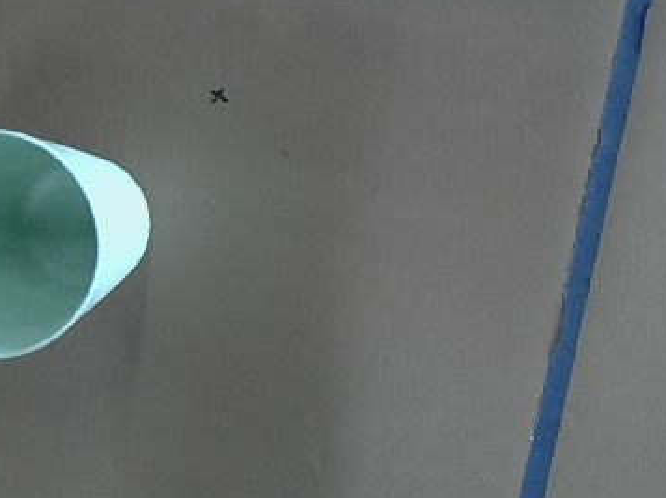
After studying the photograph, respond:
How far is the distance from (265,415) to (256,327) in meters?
0.038

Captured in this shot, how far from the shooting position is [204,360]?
0.381 m

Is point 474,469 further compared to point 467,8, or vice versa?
point 474,469

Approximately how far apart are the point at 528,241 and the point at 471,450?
9.3cm

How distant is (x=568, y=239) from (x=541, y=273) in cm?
1.8

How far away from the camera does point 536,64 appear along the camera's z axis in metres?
0.351

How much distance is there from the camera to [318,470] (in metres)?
0.382

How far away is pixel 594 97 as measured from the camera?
1.149 feet

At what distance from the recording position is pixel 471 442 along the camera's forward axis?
373 millimetres

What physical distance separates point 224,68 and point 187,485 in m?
0.181

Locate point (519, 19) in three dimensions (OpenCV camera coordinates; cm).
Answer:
(7.8, -9.6, 34.9)

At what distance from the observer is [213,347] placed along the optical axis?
380 mm

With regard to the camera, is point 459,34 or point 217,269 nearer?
point 459,34

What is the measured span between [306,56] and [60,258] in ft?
0.444

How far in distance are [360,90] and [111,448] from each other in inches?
7.45

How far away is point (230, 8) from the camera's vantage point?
1.185 ft

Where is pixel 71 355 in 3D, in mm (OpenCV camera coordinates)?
(-112, 45, 387)

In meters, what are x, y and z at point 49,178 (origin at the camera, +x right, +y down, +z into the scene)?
(-0.119, -0.030, 0.372)

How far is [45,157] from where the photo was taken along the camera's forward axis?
0.358m

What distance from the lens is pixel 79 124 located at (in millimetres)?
374
